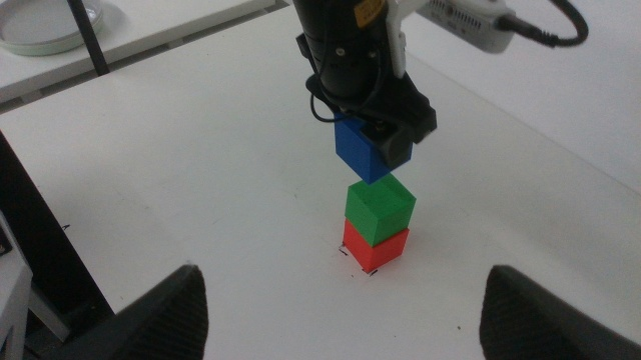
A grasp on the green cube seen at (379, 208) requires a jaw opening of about 67mm.
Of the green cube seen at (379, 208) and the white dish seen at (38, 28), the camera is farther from the white dish.
